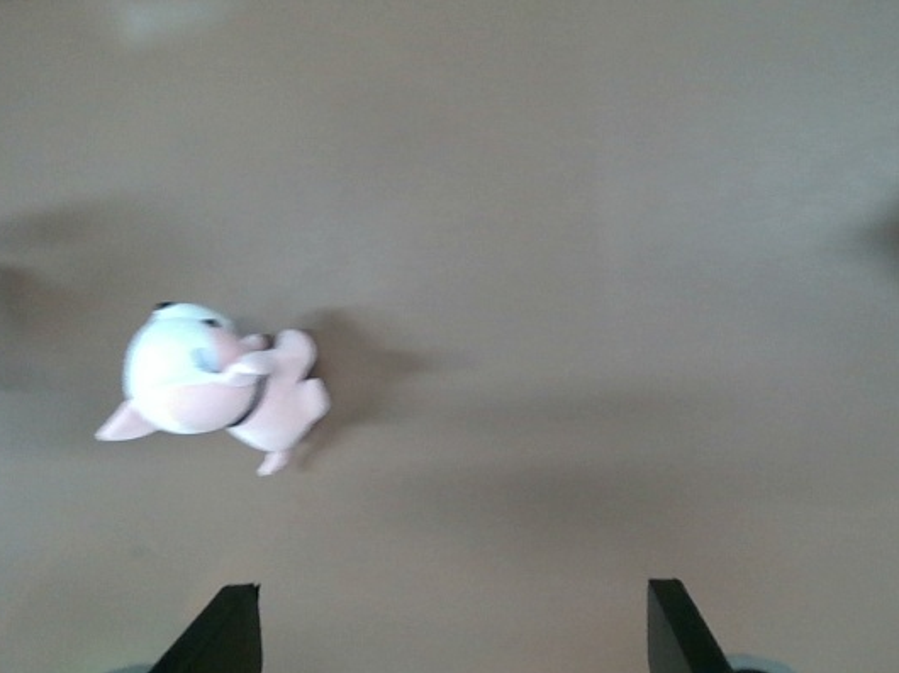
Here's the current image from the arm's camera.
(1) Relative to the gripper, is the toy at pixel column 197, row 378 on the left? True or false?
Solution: True
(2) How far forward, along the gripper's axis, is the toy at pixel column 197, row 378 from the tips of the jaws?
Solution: I'd say 36.6 cm.
